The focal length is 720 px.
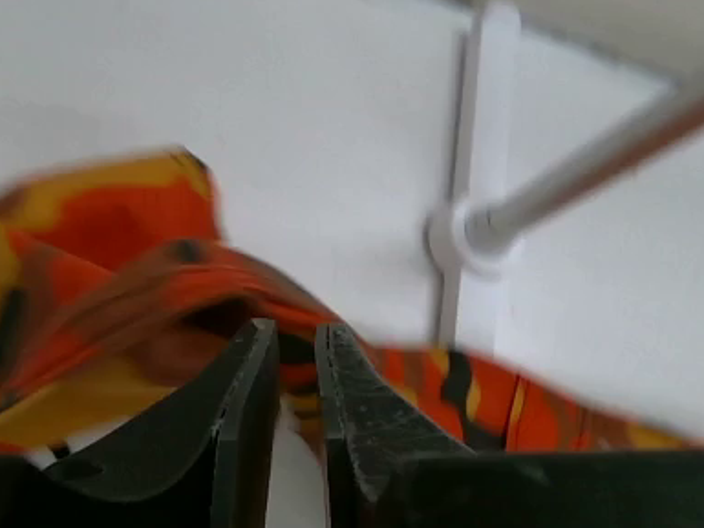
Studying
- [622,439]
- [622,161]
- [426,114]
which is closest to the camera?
[622,161]

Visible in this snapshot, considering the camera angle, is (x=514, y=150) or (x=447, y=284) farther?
(x=514, y=150)

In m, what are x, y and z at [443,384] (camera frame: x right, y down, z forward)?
(0.053, 0.070, 0.422)

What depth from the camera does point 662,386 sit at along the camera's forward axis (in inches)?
19.65

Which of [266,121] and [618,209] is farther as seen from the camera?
[618,209]

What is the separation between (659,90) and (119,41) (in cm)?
42.0

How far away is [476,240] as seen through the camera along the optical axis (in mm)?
447

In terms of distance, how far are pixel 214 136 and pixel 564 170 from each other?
21.4 centimetres

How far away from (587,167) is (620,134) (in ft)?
0.085

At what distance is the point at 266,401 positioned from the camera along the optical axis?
12.5 centimetres

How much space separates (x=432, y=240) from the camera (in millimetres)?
466

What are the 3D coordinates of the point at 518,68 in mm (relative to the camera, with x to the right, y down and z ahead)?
(126, -148, 545)

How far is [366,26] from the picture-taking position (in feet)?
1.686

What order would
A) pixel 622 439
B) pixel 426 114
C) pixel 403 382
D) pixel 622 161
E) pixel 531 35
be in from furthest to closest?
1. pixel 531 35
2. pixel 426 114
3. pixel 622 439
4. pixel 403 382
5. pixel 622 161

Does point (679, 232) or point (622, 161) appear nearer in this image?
point (622, 161)

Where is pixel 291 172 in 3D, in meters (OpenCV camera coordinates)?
(-0.039, -0.059, 0.460)

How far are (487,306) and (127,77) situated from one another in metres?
0.268

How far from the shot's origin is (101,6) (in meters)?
0.453

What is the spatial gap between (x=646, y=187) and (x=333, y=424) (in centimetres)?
51.7

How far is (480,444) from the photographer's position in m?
0.416

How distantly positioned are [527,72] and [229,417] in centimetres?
50.8

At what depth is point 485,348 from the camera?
44.3 centimetres

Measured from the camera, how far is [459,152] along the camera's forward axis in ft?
1.626
